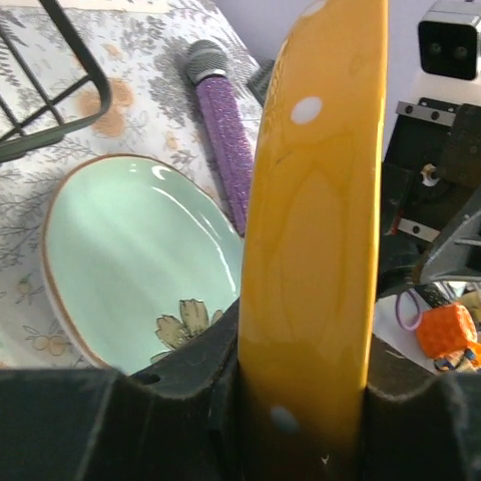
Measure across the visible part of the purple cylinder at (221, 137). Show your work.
True size ≈ 4.2 cm
Edge pixels: (209, 142), (244, 130)
Size in the image = sqrt((244 - 209)^2 + (142 - 130)^2) = 37 px
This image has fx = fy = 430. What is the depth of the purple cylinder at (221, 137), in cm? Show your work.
Depth = focal length * true size / size in the image = 430 * 4.2 / 37 = 48.8 cm
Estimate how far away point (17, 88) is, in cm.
32.1
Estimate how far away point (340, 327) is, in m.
0.07
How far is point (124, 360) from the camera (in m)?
0.28
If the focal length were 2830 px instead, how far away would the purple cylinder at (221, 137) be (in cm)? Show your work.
Depth = focal length * true size / size in the image = 2830 * 4.2 / 37 = 321.2 cm
